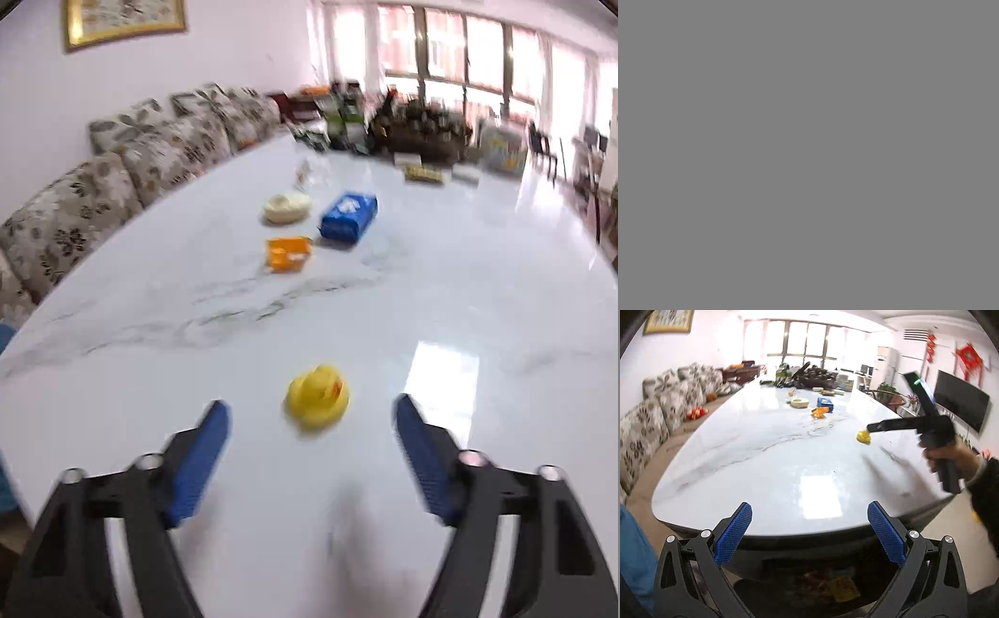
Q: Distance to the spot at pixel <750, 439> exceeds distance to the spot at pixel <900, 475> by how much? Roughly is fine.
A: 37 mm
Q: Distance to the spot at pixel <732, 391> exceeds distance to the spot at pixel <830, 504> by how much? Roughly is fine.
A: 1586 mm
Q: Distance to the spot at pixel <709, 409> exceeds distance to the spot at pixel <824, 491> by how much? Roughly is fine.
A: 1074 mm
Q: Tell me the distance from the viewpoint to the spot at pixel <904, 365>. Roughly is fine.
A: 2165 mm
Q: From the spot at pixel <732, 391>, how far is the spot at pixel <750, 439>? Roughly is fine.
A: 2093 mm
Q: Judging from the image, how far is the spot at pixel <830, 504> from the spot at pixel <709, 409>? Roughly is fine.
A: 1727 mm
